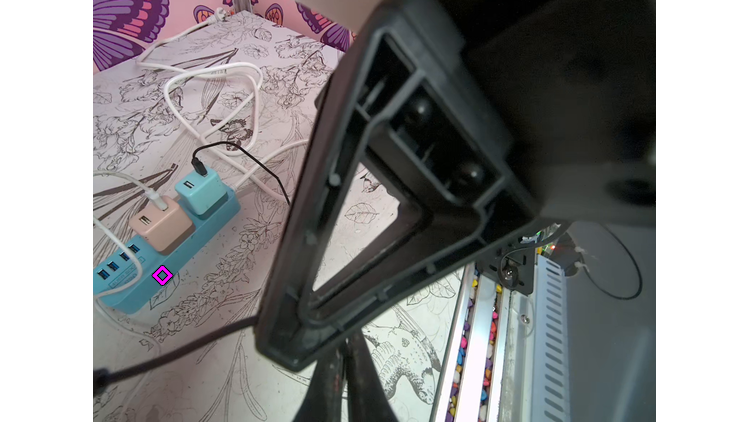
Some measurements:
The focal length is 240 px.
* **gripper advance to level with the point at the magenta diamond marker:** 140 millimetres
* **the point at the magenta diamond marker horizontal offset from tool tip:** 200 millimetres to the left
